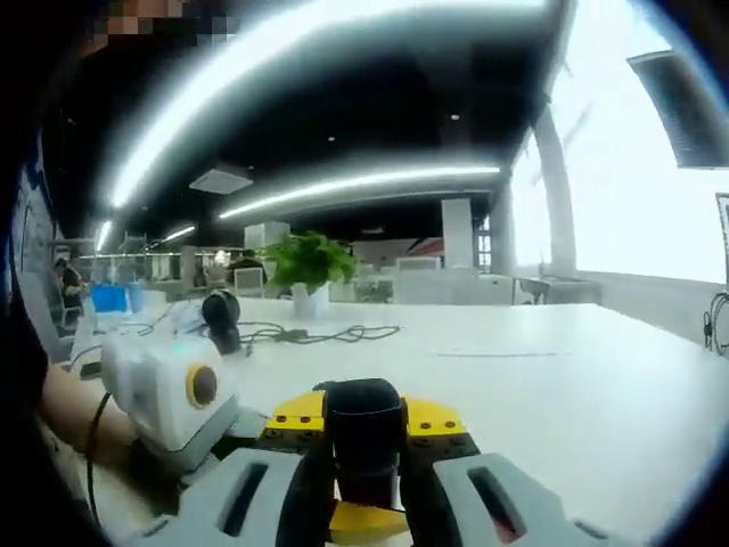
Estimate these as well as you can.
the spot at pixel (530,189) distance from lens: 2.69m.
the dark cap at (363,427) camera depth: 0.08m.
the spot at pixel (507,149) distance from viewpoint: 2.99m.
farther from viewpoint the spot at pixel (280,329) vs the spot at pixel (480,427): The spot at pixel (280,329).
line length the spot at pixel (539,137) to the dark cap at (363,427): 3.30m.
proximity winner the spot at pixel (340,95) vs the spot at pixel (304,390): The spot at pixel (304,390).
the spot at pixel (530,189) ↔ the spot at pixel (507,149) distance: 0.86m.
the spot at pixel (539,137) camera range: 2.01m.
